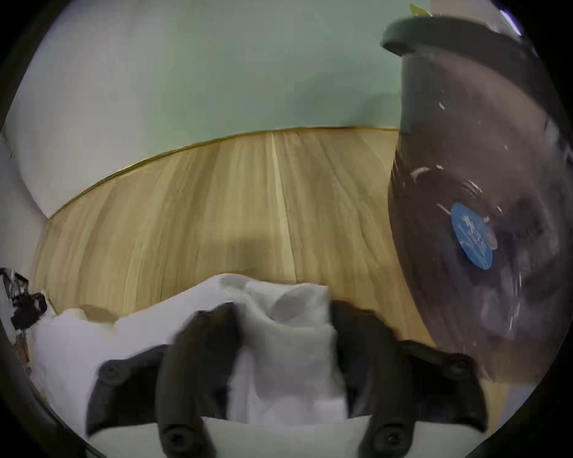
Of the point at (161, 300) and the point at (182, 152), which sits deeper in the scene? The point at (182, 152)
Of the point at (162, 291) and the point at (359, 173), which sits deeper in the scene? The point at (359, 173)
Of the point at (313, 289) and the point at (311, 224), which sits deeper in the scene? The point at (311, 224)
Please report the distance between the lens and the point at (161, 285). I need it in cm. 12.0 cm
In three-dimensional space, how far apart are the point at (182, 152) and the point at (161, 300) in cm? 22.2 cm
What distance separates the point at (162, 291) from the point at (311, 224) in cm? 14.3 cm
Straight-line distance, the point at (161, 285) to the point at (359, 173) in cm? 23.3 cm
